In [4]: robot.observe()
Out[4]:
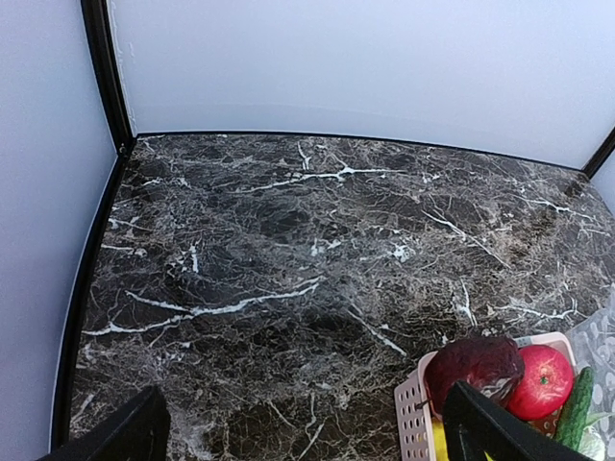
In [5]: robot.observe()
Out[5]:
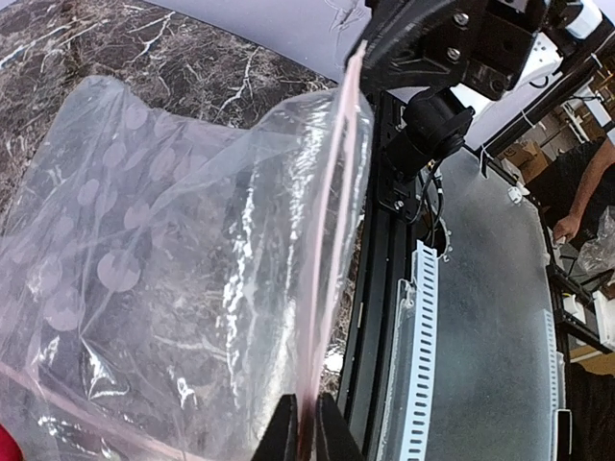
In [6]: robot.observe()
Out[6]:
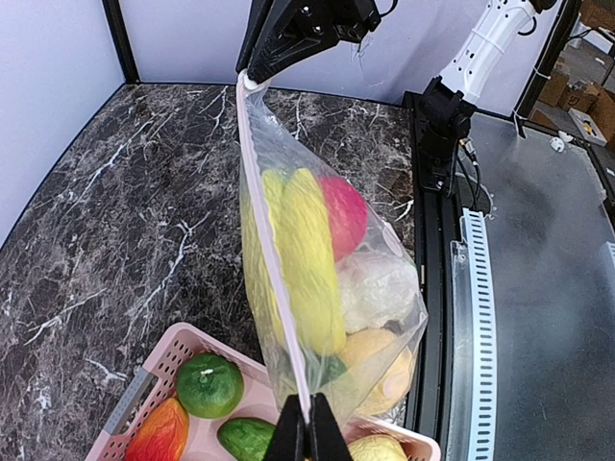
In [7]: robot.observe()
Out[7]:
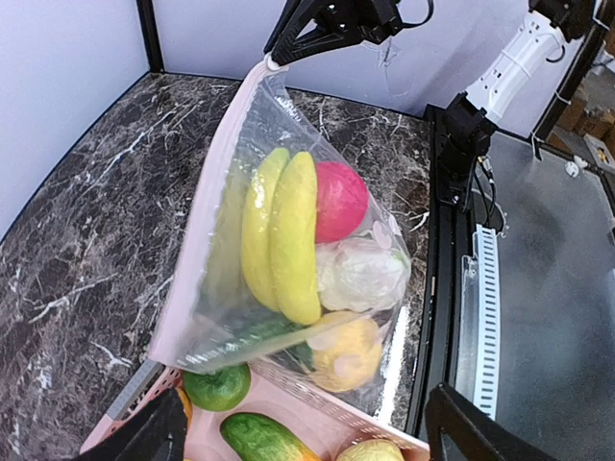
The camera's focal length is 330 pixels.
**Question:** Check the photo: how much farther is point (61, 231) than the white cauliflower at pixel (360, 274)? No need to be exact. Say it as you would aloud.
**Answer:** Eighteen centimetres.

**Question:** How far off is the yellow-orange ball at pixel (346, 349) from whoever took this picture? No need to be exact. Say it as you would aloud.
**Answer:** Twenty-seven centimetres.

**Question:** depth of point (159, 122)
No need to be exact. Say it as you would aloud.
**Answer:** Sixty-one centimetres.

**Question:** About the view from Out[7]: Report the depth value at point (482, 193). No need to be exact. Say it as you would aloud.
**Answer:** Fifty-four centimetres.

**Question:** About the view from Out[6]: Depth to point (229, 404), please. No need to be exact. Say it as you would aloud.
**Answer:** Thirty centimetres.

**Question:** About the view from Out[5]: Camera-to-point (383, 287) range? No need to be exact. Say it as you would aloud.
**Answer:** Thirty-eight centimetres.

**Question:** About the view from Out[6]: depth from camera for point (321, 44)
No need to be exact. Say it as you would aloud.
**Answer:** Twenty-two centimetres.

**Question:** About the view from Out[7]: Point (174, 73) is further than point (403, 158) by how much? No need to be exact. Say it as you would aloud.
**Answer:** Fifteen centimetres.

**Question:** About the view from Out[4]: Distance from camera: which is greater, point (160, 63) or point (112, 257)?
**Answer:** Point (160, 63).

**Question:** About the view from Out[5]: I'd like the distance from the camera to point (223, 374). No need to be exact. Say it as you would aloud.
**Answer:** Twenty-five centimetres.

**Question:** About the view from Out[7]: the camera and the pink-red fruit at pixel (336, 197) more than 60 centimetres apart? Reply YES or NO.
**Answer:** NO.

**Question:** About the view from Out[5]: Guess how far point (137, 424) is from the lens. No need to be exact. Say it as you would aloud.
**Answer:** Twenty-one centimetres.

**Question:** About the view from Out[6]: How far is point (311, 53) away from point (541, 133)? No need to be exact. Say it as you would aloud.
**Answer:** Seventy-five centimetres.

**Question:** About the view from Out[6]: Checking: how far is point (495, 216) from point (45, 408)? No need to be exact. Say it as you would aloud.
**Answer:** Seventy-five centimetres.

